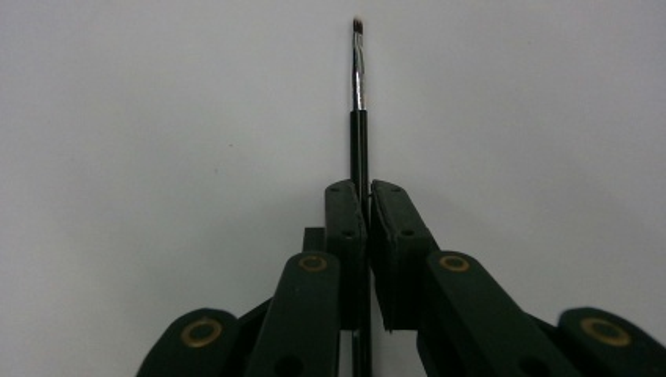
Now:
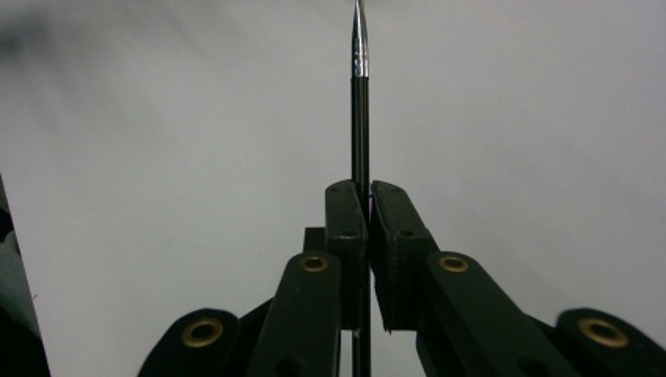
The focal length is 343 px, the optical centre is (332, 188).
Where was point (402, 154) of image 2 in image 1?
[236, 114]
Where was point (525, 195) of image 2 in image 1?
[431, 188]
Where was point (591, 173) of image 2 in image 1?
[539, 145]
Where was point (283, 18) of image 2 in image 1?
out of view
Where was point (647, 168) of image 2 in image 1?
[624, 135]
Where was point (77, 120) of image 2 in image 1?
out of view
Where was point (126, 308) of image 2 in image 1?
out of view
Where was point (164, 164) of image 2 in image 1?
out of view
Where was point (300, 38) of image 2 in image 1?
out of view
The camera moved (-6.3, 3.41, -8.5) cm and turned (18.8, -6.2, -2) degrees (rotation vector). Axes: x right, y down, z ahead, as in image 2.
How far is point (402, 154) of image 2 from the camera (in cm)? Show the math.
Same point in image 1: (236, 114)
Lens distortion: small
With the camera's turn undone = (236, 114) rotated by (-18.8, 6.2, 2) degrees = (277, 226)
Parallax in x = 277 - 402 = -125 px
Pixels from centre = 277 - 332 = -55 px
Depth = (focal length · move right - pixels from centre · move ahead) / parallax = (343 · (-6.3) - (-55) · (-8.5)) / (-125) = (-2160.9 - 467.5) / (-125) = -2628.4 / (-125) = 21.0 cm
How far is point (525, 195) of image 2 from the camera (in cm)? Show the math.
Same point in image 1: (431, 188)
Lens distortion: small
With the camera's turn undone = (431, 188) rotated by (-18.8, 6.2, 2) degrees = (478, 312)
Parallax in y = 312 - 195 = 117 px
Pixels from centre = 312 - 188 = 124 px
Depth = (focal length · move down - pixels from centre · move ahead) / parallax = (343 · 3.41 - 124 · (-8.5)) / 117 = (1169.63 - (-1054)) / 117 = 2223.63 / 117 = 19.0 cm
